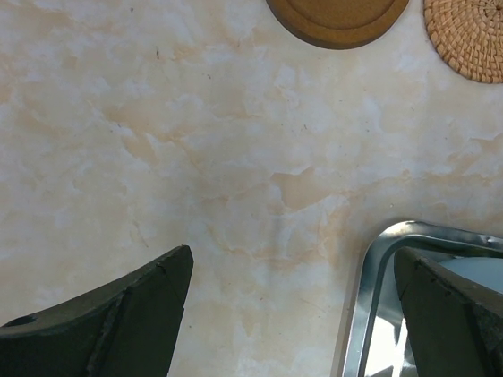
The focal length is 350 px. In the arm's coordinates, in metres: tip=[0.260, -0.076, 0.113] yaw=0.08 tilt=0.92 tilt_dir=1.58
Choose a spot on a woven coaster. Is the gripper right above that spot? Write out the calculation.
Woven coaster: pixel (494, 38)
Spot straight below the gripper: (281, 245)
Gap right in the picture ≈ 0.157 m
Gap up in the picture ≈ 0.151 m
Picture right, in the arm's axes = (cos(yaw), sin(yaw)) = (cos(0.08), sin(0.08)) = (0.997, 0.080)
Picture up, in the arm's axes = (-sin(yaw), cos(yaw)) = (-0.080, 0.997)
Move = gap right × picture right + gap up × picture up = 0.157 × (0.997, 0.080) + 0.151 × (-0.080, 0.997) = (0.144, 0.163) m
Target = tip + move = (0.260, -0.076) + (0.144, 0.163) = (0.404, 0.087) m
Length of the move = √(0.144² + 0.163²) = 0.217 m
Lined up (within 0.02 m)? 0.217 ≥ 0.02, so no
